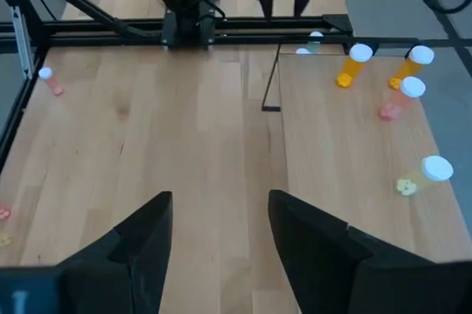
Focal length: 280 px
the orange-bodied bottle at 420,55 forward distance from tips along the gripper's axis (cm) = 28.4
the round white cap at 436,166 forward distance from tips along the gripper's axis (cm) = 16.5
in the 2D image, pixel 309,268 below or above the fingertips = below
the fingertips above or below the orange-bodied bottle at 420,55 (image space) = below
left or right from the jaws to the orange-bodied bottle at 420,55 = right
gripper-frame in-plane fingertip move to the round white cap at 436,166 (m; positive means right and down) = 0.234, 0.055
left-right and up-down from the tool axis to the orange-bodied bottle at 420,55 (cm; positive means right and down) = 27.8, -5.0
